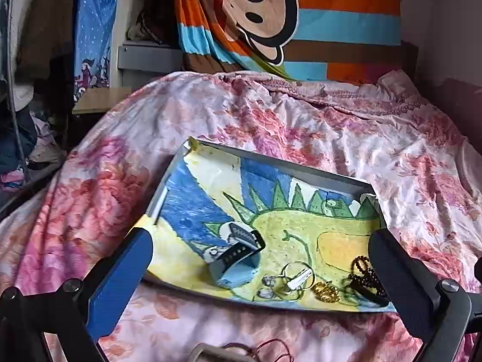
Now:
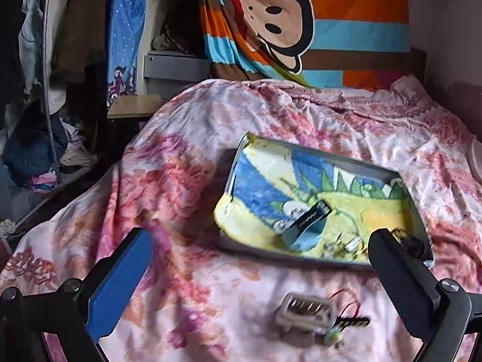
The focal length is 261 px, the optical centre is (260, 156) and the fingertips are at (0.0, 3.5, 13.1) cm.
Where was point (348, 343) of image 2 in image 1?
out of view
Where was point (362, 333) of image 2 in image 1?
out of view
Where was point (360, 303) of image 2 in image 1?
[295, 354]
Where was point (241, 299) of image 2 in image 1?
[154, 339]
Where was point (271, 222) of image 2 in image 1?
[202, 248]
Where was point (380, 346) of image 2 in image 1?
out of view
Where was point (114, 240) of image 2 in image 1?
[39, 259]
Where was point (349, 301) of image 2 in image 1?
[282, 352]
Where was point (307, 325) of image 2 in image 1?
out of view
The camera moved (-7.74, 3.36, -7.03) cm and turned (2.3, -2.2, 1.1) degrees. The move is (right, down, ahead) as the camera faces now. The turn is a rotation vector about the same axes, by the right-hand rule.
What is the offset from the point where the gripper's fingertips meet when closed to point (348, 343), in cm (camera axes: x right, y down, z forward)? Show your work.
In image 1: out of view, so can't triangulate
Depth ~ 23.2 cm
Right of the camera ~ 10.2 cm
Down from the camera ~ 21.6 cm
From the fingertips = (right, down, depth) - fingertips = (10.2, 21.6, 23.2) - (0.0, 3.5, 13.1) = (10.2, 18.1, 10.1) cm
Would closing now pinch that exact spot? no
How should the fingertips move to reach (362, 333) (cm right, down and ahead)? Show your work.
In image 1: out of view, so can't triangulate
Depth ~ 24.7 cm
Right of the camera ~ 12.4 cm
Down from the camera ~ 21.6 cm
From the fingertips = (right, down, depth) - fingertips = (12.4, 21.6, 24.7) - (0.0, 3.5, 13.1) = (12.4, 18.1, 11.6) cm
Would closing now pinch that exact spot? no
